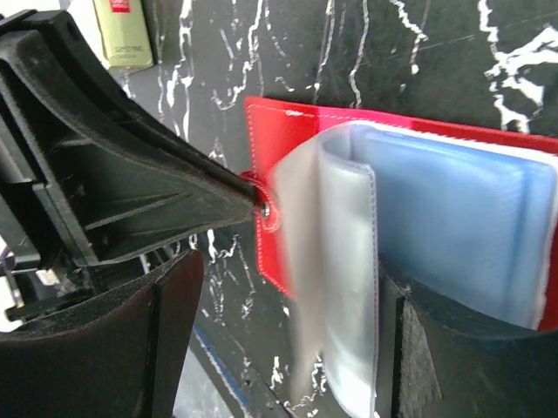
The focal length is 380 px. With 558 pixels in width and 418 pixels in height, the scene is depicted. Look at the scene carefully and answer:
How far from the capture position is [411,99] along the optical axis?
12.3 centimetres

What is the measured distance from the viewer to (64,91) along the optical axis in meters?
0.144

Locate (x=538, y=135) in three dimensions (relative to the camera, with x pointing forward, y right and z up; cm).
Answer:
(9.5, 6.8, 1.9)

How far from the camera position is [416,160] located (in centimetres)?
11.8

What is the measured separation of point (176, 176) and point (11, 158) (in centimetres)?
6.1

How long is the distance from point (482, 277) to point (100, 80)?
0.169 metres

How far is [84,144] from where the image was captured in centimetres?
15.5

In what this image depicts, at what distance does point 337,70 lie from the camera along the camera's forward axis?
146 mm

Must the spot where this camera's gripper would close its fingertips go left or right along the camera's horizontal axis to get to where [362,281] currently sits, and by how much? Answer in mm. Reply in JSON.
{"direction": "right", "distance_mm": 28}

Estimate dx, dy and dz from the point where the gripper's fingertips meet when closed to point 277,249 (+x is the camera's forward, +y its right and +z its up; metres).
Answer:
(0.068, 0.000, -0.004)

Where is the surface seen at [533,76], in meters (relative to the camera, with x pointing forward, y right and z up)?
(0.093, 0.065, 0.034)

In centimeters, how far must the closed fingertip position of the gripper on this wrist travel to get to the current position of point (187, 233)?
6.2

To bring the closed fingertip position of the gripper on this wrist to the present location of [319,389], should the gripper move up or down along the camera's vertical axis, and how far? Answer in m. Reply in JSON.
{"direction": "down", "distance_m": 0.093}

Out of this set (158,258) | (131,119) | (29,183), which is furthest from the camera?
(158,258)

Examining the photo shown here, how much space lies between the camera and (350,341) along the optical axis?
13.7cm

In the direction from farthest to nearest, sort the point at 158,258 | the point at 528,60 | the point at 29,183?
the point at 158,258
the point at 29,183
the point at 528,60

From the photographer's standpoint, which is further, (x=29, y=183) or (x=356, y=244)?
(x=29, y=183)

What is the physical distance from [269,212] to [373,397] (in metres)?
0.102

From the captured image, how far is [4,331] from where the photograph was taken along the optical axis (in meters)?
0.371

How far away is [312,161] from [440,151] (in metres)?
0.047

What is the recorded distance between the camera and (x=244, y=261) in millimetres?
265

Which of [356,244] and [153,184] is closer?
[356,244]

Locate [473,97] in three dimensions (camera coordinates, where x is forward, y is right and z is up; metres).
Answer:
(0.107, 0.057, 0.032)

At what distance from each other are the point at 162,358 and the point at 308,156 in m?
0.083

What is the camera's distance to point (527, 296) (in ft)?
0.331

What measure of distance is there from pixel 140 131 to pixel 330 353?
0.424 ft

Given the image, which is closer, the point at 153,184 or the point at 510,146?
the point at 510,146
